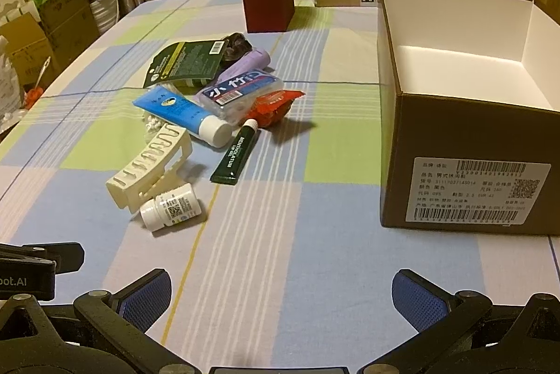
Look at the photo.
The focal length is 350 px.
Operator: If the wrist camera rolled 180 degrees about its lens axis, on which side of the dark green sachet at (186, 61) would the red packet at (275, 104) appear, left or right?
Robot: left
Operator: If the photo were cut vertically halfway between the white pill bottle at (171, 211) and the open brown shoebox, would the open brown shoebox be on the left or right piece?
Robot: right
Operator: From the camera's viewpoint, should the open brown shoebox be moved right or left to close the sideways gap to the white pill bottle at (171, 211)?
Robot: left
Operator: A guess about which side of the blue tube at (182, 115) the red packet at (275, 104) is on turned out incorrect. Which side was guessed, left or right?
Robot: left
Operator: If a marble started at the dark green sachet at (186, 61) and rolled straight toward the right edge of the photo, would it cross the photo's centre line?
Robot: yes
